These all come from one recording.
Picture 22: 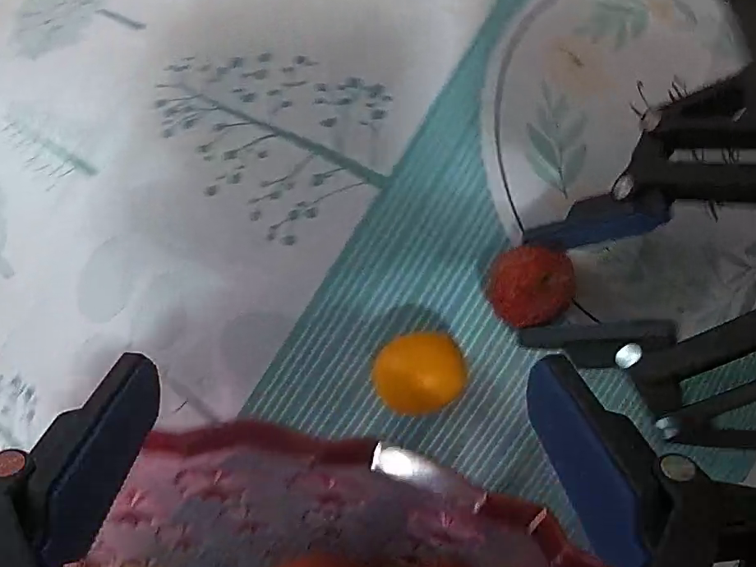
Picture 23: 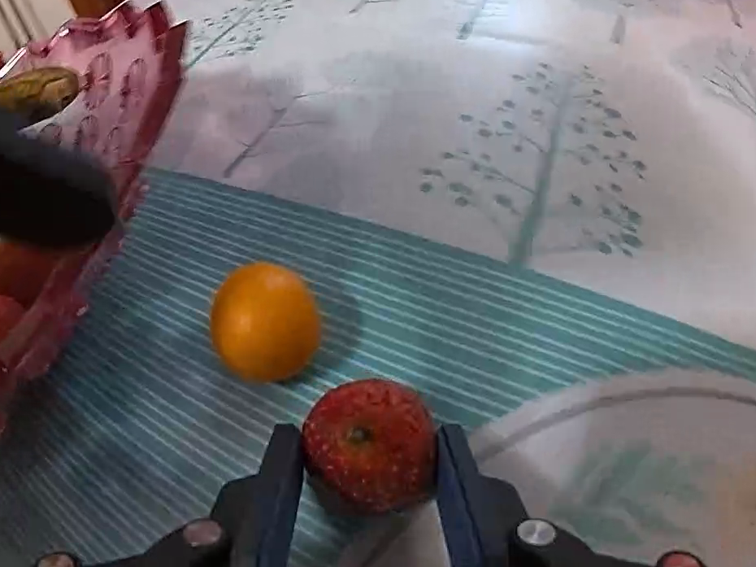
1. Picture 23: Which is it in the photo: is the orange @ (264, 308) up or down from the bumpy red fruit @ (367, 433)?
up
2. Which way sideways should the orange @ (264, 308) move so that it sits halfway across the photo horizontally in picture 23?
right
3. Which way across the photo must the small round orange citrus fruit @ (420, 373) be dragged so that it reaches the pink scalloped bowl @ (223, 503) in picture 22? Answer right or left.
left
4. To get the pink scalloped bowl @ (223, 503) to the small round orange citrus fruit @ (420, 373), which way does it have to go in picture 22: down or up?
up
